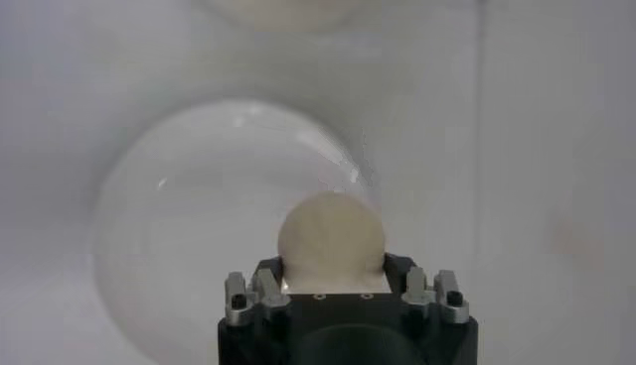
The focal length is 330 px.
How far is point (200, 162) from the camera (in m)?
0.366
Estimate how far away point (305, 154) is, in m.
0.397
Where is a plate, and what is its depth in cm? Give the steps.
Pixel: (178, 228)
Opposite edges: (115, 321), (299, 114)
Apparent size = sqrt((299 - 115)**2 + (321 - 114)**2) = 277 px
Actual size ~ 30.1 cm
Distance = focal length * actual size / apparent size = 330 * 30.1 / 277 = 35.9 cm
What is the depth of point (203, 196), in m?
0.373
